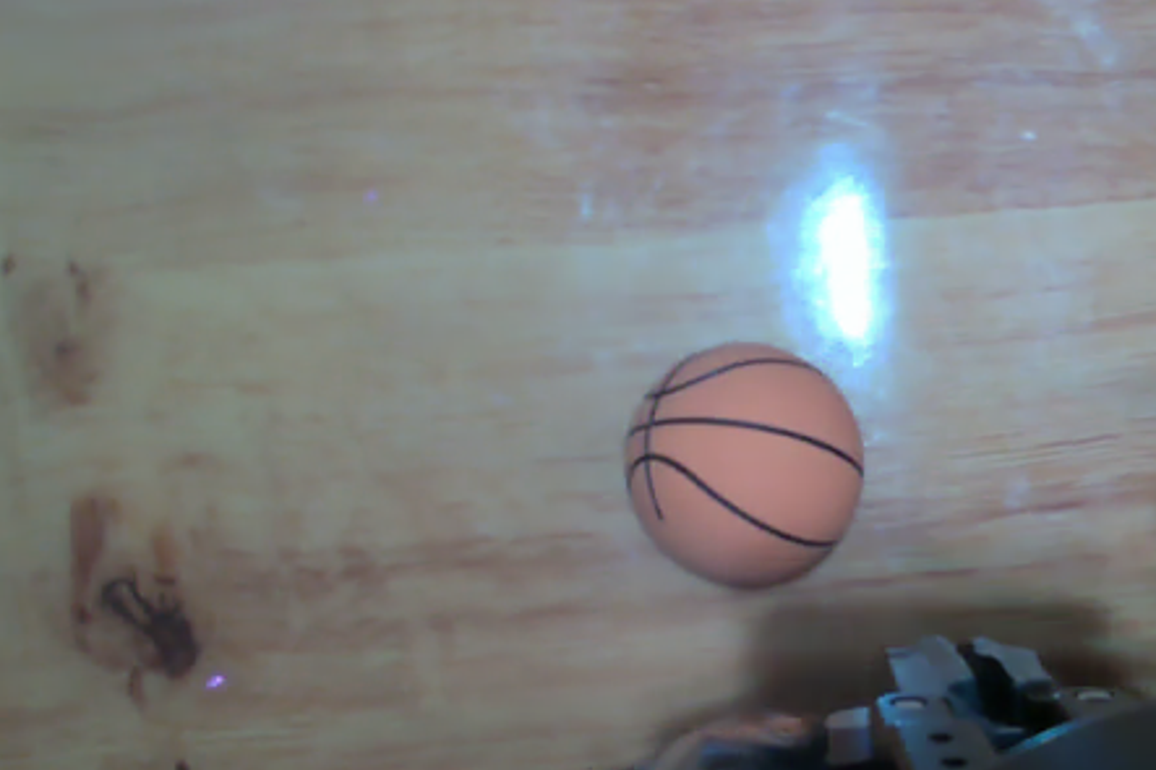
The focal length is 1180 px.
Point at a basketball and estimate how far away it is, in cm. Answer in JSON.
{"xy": [747, 455], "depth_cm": 27.4}
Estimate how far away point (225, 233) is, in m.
0.338
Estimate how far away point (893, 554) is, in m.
0.328
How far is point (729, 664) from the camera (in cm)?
33.0
